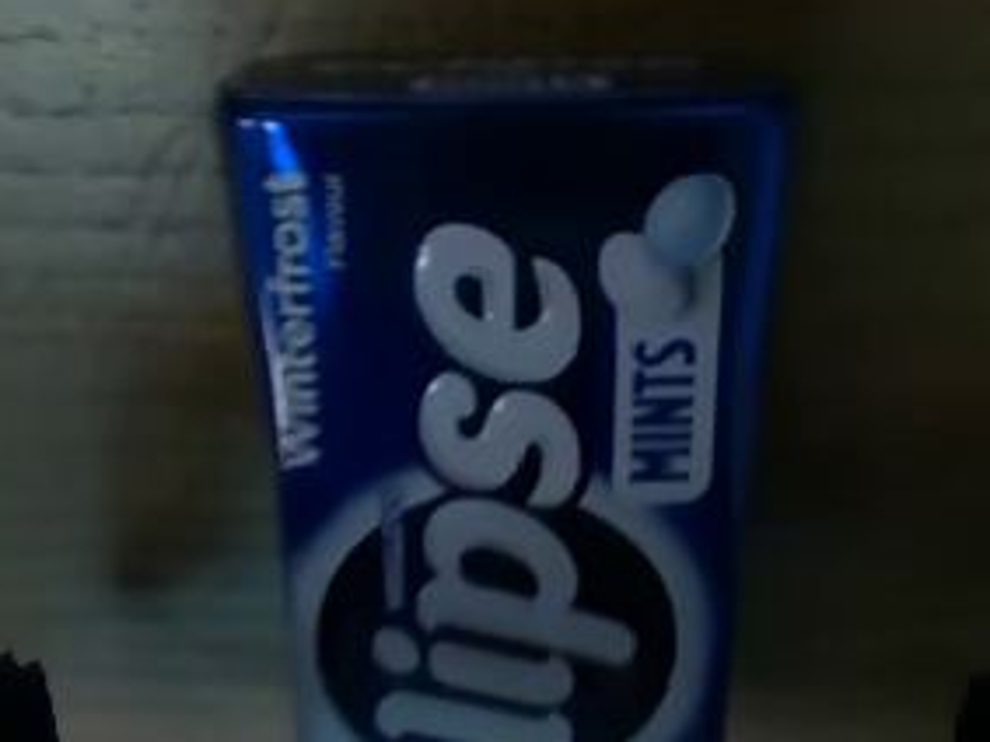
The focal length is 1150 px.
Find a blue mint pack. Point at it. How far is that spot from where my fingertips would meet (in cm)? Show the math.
Where the fingertips would meet: pixel (518, 670), depth: about 9.9 cm
Blue mint pack: pixel (508, 215), depth: about 7.5 cm
Ahead = object depth - fingertip depth = 7.5 - 9.9 = -2.4 cm
Right of the fingertips: about -0.1 cm
Down from the fingertips: about -3.7 cm
Straight-line distance = sqrt(ahead^2 + right^2 + down^2) = sqrt((-2.4)^2 + (-0.1)^2 + (-3.7)^2) = 4.4 cm
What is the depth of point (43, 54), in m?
0.095
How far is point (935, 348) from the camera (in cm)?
10.5
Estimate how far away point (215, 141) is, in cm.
9.8
